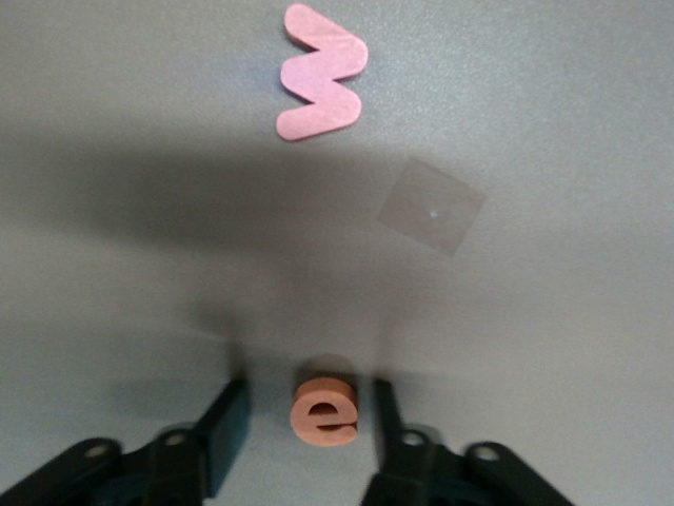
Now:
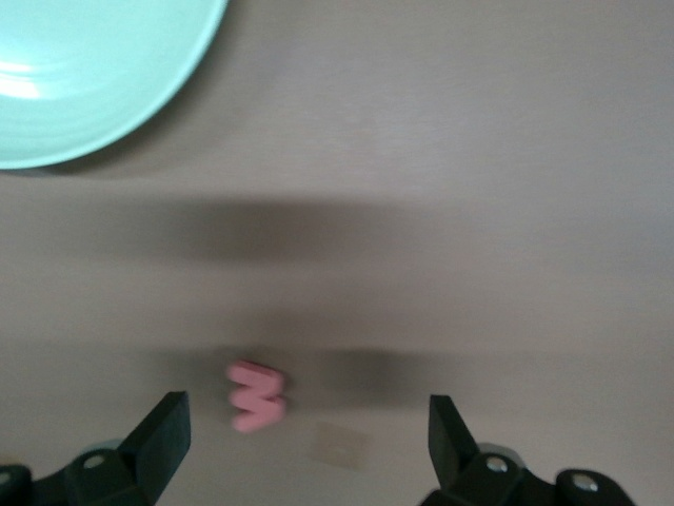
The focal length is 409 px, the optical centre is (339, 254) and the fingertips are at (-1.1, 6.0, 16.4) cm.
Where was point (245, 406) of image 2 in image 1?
[299, 89]
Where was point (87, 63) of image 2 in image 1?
out of view
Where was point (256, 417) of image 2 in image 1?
[313, 110]
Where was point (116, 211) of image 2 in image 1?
out of view
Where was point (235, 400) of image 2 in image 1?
[286, 78]
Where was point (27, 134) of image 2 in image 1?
out of view
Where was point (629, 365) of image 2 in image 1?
out of view
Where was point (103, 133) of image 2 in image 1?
out of view
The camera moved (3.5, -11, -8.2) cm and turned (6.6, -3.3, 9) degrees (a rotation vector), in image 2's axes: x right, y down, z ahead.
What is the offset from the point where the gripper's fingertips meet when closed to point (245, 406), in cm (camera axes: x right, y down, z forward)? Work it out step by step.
In image 1: (299, 89)
Lens distortion: small
With the camera's turn undone = (299, 89) rotated by (-6.6, 3.3, -9) degrees = (303, 148)
Parallax in y = 148 - 406 = -258 px
Pixels from centre = 148 - 254 = -106 px
Depth = (focal length * move down - pixels from centre * move ahead) / parallax = (409 * (-11) - (-106) * (-8.2)) / (-258) = (-4499 - 869.2) / (-258) = -5368.2 / (-258) = 20.8 cm
Right of the camera = (x - centre x) * depth / focal length = (245 - 339) * 20.8 / 409 = -4.8 cm
Down from the camera = (y - centre y) * depth / focal length = (406 - 254) * 20.8 / 409 = 7.7 cm
Offset = (right, down, depth) - fingertips = (-4.8, 7.7, 20.8) - (-1.1, 6.0, 16.4) = (-3.7, 1.7, 4.4) cm
Between the fingers? no
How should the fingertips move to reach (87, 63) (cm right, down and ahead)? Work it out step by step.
In image 1: out of view, so can't triangulate
Estimated depth ~ 17.6 cm
Right of the camera ~ -11.0 cm
Down from the camera ~ -8.3 cm
Offset = (right, down, depth) - fingertips = (-11.0, -8.3, 17.6) - (-1.1, 6.0, 16.4) = (-9.9, -14.3, 1.2) cm
Between the fingers? no
